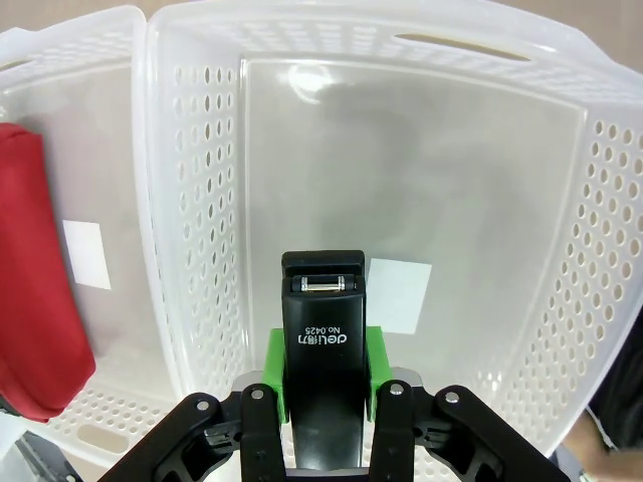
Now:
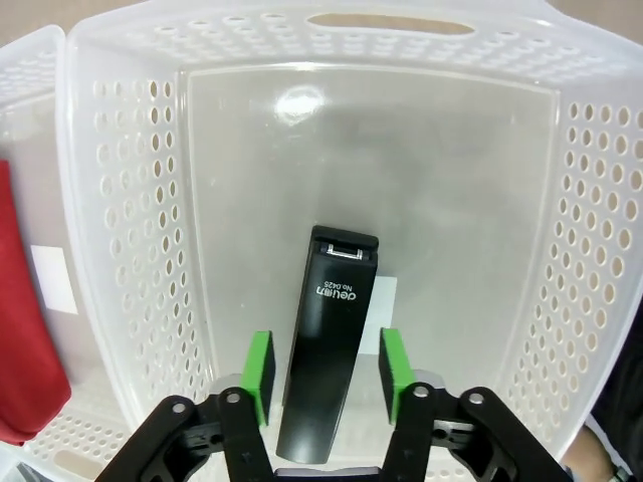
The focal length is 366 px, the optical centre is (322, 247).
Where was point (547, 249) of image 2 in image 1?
[563, 247]
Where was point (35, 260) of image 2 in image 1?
[67, 235]
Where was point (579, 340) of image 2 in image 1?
[588, 330]
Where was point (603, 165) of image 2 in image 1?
[621, 181]
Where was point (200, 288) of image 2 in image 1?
[245, 267]
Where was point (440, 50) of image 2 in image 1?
[493, 67]
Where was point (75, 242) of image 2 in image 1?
[149, 226]
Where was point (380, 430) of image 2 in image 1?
hidden
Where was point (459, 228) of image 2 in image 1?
[490, 223]
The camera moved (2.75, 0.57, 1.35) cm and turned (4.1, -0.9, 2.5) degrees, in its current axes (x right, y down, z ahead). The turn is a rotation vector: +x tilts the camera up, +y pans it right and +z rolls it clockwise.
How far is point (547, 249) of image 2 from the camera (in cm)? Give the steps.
Same point in image 1: (563, 247)
Lens distortion: too large to triangulate
Depth ≈ 16.3 cm
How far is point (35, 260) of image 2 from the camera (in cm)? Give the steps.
Same point in image 1: (67, 235)
Lens distortion: too large to triangulate
Depth ≈ 20.1 cm
